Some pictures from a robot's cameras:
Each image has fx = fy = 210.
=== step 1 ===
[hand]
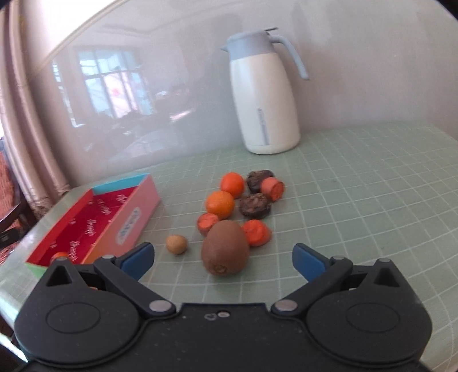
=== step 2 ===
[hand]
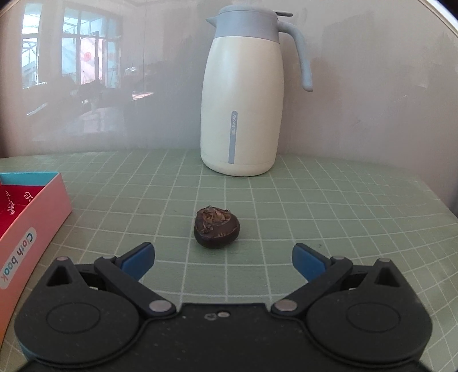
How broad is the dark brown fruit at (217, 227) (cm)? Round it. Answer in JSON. {"value_cm": 4}
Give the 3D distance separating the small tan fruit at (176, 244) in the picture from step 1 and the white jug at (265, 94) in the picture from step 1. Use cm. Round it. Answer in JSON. {"value_cm": 32}
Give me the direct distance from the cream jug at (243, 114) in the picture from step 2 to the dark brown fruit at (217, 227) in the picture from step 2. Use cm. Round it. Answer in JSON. {"value_cm": 17}
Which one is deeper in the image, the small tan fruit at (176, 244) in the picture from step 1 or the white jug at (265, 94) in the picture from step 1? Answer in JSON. {"value": "white jug"}
